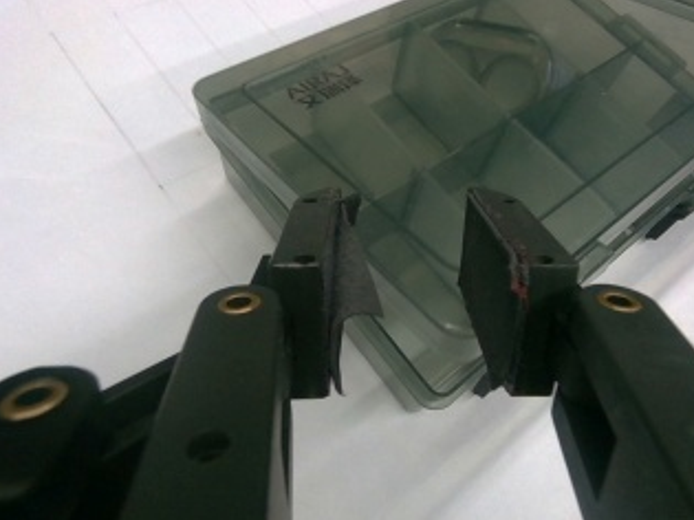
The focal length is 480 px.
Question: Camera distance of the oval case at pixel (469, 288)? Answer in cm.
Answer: Not in the image.

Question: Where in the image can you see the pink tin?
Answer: No pink tin in view.

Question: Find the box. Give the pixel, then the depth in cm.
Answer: (485, 128), 18.4 centimeters

